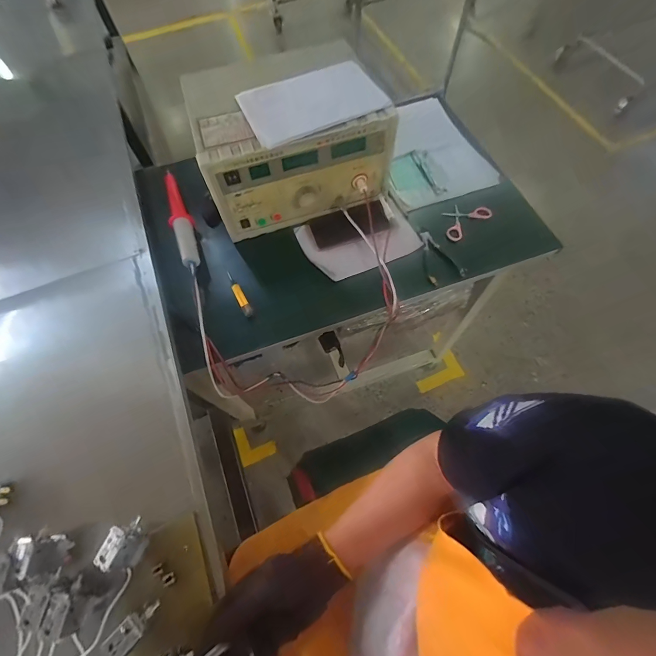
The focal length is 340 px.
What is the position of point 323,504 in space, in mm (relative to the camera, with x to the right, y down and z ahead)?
(-8, 288, 558)

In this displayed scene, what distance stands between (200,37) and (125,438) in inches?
100.69

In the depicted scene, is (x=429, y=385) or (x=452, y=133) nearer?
(x=452, y=133)

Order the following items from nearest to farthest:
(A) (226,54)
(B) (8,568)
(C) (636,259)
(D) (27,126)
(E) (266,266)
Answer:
(B) (8,568), (E) (266,266), (C) (636,259), (D) (27,126), (A) (226,54)

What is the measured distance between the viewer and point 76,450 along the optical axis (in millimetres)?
558

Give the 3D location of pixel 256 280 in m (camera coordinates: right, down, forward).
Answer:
(-0.169, -0.113, 0.807)

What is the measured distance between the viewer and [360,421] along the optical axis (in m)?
1.314

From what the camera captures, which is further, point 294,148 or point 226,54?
point 226,54

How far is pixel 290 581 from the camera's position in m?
0.380

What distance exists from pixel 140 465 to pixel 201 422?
434mm

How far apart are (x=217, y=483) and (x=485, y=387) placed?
1038mm

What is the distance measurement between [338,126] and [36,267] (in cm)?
208.5

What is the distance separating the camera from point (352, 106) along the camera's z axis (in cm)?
58.0

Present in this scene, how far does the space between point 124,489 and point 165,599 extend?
0.264 meters

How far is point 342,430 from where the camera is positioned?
1.283 metres

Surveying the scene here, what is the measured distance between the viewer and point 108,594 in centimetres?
41.2

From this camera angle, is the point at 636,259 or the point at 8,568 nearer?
the point at 8,568

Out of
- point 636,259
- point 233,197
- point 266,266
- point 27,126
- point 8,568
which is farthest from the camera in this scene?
point 27,126

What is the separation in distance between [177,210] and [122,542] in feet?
1.850

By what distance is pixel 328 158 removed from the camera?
57.8 centimetres

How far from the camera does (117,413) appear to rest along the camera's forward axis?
0.634 meters

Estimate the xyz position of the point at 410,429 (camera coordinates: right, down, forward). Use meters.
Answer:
(0.306, 0.373, 1.261)

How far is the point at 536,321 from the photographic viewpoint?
1.473 meters
